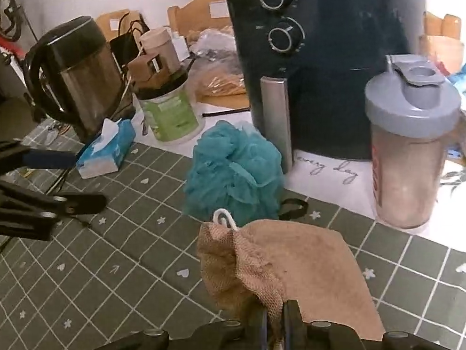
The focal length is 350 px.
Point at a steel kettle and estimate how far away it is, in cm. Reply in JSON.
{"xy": [77, 76], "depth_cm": 55.7}
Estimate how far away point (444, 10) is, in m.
0.489
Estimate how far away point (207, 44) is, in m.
0.648
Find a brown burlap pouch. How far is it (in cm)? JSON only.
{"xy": [288, 269], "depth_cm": 16.3}
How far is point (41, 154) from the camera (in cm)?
27.3
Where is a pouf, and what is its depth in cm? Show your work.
Pixel: (232, 170)
Endpoints: (191, 165), (284, 188)
Apparent span = sqrt((284 - 191)^2 + (188 - 165)^2) = 96 px
Physical span: about 10.9 cm
Depth = focal length * physical span / apparent span = 350 * 10.9 / 96 = 39.7 cm
